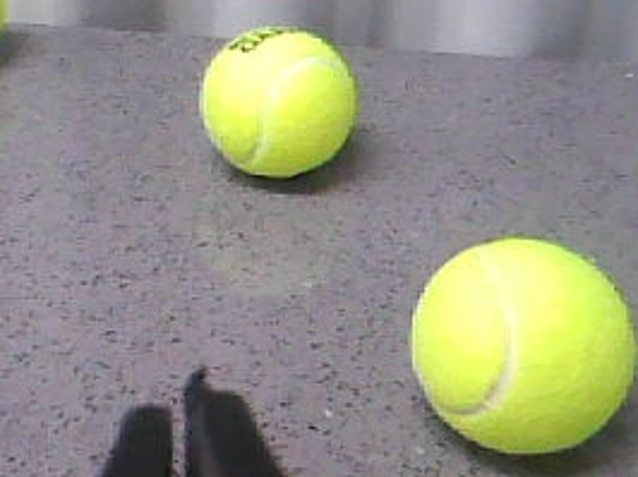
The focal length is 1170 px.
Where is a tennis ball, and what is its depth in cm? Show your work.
Position in the image: (521, 324)
Edges: (476, 442), (570, 253)
Size in the image = sqrt((570 - 476)^2 + (442 - 253)^2) = 211 px
Actual size ≈ 6.4 cm
Distance = focal length * actual size / size in the image = 1170 * 6.4 / 211 = 35.5 cm
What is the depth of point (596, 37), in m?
0.654
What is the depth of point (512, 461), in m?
0.369
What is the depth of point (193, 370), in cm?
40.8
